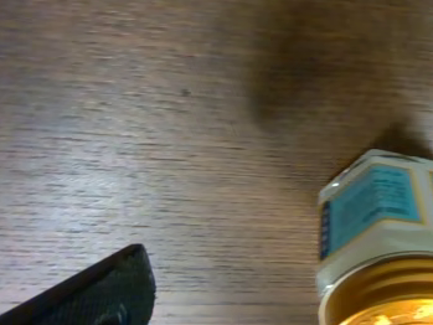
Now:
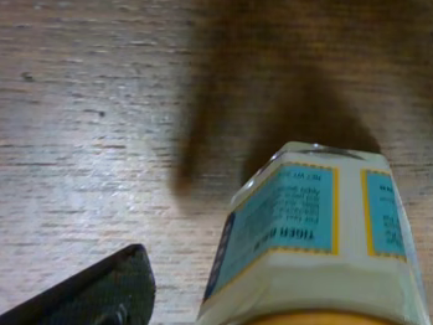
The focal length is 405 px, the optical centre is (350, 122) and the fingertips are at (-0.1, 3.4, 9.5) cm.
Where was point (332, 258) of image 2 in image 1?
[422, 226]
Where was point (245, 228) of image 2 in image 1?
[346, 209]
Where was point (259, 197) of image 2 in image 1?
[355, 188]
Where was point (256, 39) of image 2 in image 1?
[359, 72]
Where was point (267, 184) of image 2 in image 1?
[360, 178]
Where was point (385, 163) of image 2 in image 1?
out of view
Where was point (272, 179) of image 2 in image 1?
[365, 174]
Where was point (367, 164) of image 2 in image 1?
[431, 167]
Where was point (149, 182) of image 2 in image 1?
[257, 177]
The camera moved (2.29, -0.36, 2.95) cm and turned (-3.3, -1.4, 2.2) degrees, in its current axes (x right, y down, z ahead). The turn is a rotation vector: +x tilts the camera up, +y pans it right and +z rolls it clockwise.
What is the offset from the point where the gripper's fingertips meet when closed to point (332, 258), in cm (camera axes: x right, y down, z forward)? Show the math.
Same point in image 1: (422, 226)
Lens distortion: small
Corrected for the turn = (422, 226) rotated by (3.3, 1.4, -2.2) degrees = (435, 199)
Parallax in x = 435 - 332 = 103 px
Pixels from centre = 435 - 350 = 85 px
Depth = (focal length * move right - pixels from centre * move ahead) / parallax = (405 * 2.29 - 85 * 2.95) / 103 = (927.45 - 250.75) / 103 = 676.7 / 103 = 6.6 cm
Right of the camera = (x - centre x) * depth / focal length = (332 - 350) * 6.6 / 405 = -0.3 cm
Down from the camera = (y - centre y) * depth / focal length = (258 - 122) * 6.6 / 405 = 2.2 cm
Offset = (right, down, depth) - fingertips = (-0.3, 2.2, 6.6) - (-0.1, 3.4, 9.5) = (-0.2, -1.2, -2.9) cm
Would the fingertips close on that exact spot? no
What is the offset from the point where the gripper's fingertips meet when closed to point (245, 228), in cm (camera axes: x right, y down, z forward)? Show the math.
Same point in image 1: (346, 209)
Lens distortion: small
Corrected for the turn = (346, 209) rotated by (3.3, 1.4, -2.2) degrees = (359, 185)
Parallax in x = 359 - 245 = 114 px
Pixels from centre = 359 - 350 = 9 px
Depth = (focal length * move right - pixels from centre * move ahead) / parallax = (405 * 2.29 - 9 * 2.95) / 114 = (927.45 - 26.55) / 114 = 900.9 / 114 = 7.9 cm
Right of the camera = (x - centre x) * depth / focal length = (245 - 350) * 7.9 / 405 = -2.0 cm
Down from the camera = (y - centre y) * depth / focal length = (228 - 122) * 7.9 / 405 = 2.1 cm
Offset = (right, down, depth) - fingertips = (-2.0, 2.1, 7.9) - (-0.1, 3.4, 9.5) = (-1.9, -1.3, -1.6) cm
Would the fingertips close on that exact spot? no
